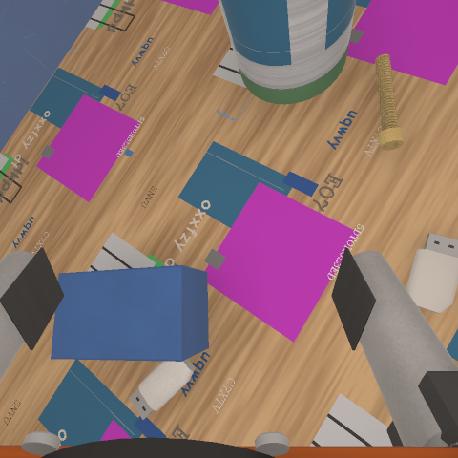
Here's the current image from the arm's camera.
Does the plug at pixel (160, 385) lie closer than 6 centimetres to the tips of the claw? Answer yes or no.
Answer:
no
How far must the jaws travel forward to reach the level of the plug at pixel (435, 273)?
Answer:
2.8 centimetres
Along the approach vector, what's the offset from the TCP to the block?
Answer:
1.7 centimetres
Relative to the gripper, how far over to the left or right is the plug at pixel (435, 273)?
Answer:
right by 11.1 centimetres
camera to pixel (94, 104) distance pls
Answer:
23.6 centimetres
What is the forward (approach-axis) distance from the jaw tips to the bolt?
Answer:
9.6 centimetres
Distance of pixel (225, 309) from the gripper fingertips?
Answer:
7.5 centimetres
